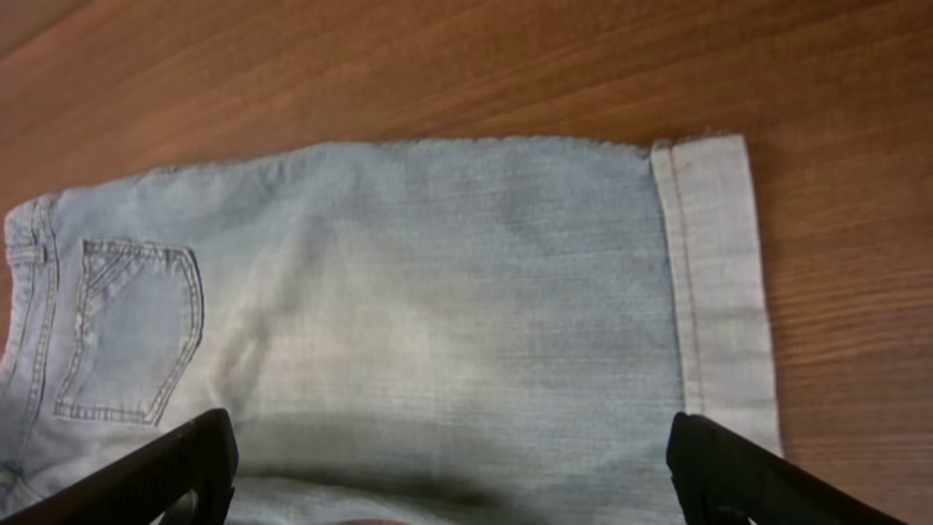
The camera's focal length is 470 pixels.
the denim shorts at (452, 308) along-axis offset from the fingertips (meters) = 0.144
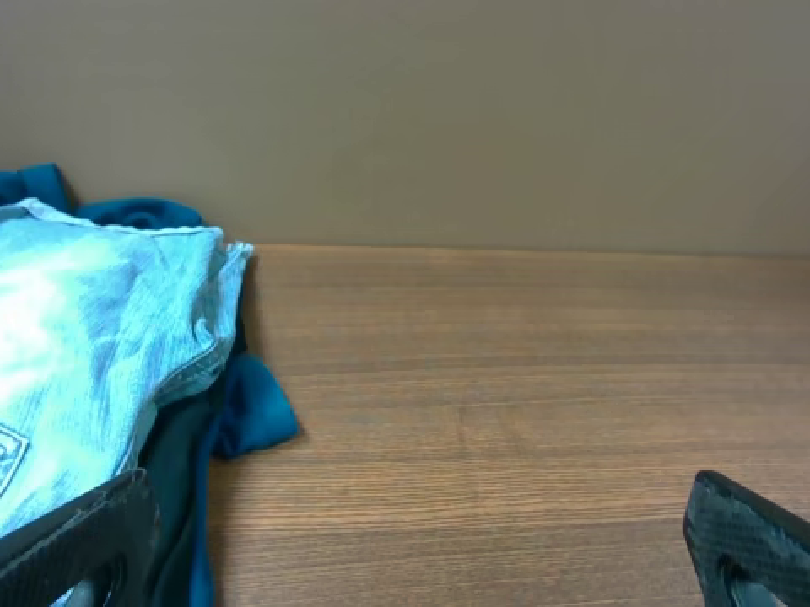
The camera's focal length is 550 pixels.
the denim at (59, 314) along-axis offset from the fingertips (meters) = 0.221
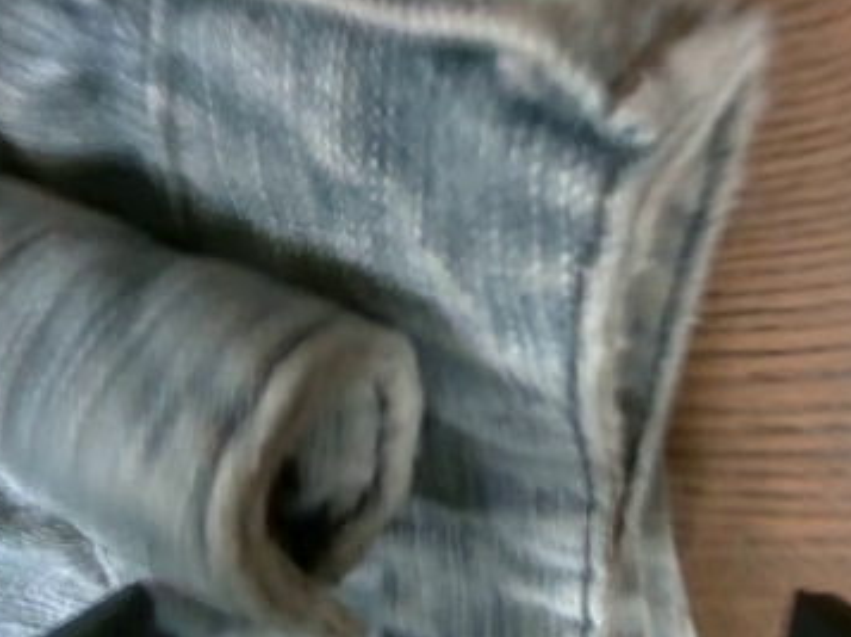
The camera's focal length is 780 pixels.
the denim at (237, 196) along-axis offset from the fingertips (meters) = 0.025
